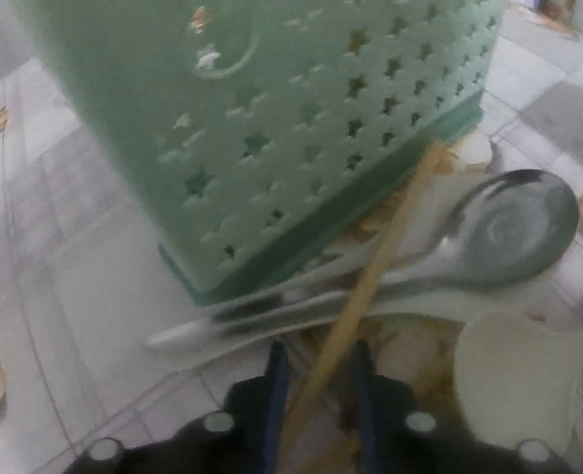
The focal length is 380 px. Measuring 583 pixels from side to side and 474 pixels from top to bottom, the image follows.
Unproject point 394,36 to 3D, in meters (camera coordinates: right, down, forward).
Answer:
(0.026, -0.054, 0.088)

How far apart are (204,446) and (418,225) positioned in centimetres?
11.2

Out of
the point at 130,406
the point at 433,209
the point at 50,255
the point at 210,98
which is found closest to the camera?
the point at 210,98

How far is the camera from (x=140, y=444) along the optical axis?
0.11 metres

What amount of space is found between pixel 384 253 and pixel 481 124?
4.37 inches

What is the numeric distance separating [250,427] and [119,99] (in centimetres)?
7.3

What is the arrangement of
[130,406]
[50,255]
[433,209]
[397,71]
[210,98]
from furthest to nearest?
1. [50,255]
2. [433,209]
3. [130,406]
4. [397,71]
5. [210,98]

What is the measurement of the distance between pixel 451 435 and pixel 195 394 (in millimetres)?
89

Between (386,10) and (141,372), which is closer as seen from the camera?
(386,10)

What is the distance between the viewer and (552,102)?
0.637ft

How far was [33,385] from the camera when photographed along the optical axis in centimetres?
12.8

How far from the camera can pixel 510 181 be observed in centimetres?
13.4

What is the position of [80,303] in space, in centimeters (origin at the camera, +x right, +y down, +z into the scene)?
(-9.6, 2.8, 14.9)

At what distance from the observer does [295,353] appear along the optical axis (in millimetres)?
129

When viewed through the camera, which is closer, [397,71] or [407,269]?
[397,71]

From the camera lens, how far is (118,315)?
0.14 m

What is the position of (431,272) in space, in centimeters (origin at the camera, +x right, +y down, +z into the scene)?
(5.2, 1.3, 13.3)

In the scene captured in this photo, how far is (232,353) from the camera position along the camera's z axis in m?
0.13

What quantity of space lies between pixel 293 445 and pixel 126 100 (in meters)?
0.11

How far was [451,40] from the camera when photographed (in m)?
0.11

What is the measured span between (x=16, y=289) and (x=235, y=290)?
0.431ft

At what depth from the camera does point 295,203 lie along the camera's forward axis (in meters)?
0.11

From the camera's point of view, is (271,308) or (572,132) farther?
(572,132)
